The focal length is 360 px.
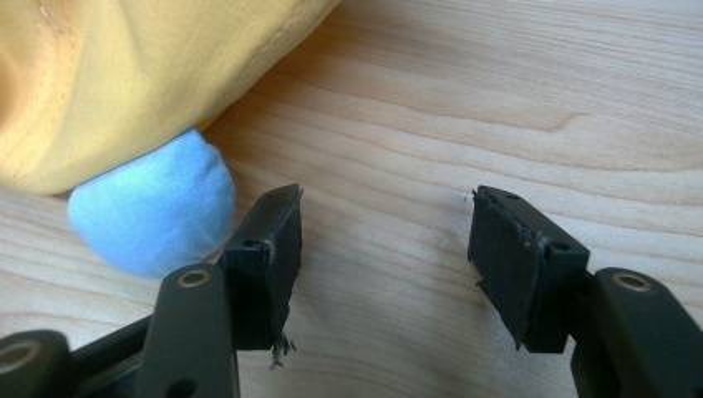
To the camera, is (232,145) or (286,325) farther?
(232,145)

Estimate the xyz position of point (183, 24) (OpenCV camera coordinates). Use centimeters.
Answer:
(-3.6, -3.8, 7.7)

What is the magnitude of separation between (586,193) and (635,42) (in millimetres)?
86

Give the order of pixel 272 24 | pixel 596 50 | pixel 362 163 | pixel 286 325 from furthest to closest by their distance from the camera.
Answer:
1. pixel 596 50
2. pixel 362 163
3. pixel 286 325
4. pixel 272 24

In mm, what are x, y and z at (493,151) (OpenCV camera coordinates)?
(51, -17, 129)

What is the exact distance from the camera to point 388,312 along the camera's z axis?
102mm

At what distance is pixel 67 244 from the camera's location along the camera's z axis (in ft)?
0.36

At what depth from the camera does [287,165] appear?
12.6 cm

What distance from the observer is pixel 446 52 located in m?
0.15

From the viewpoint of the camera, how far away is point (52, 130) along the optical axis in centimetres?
10.6

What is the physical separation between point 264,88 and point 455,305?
0.11m

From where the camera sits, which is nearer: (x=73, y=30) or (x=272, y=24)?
(x=272, y=24)

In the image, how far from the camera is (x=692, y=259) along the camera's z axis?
4.21 inches

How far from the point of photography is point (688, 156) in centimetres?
12.6

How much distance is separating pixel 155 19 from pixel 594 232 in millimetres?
133

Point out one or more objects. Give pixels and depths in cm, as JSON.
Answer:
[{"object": "blue bulge", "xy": [155, 218], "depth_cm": 9.1}]

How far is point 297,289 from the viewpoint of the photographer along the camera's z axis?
0.11 m

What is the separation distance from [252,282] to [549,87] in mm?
138
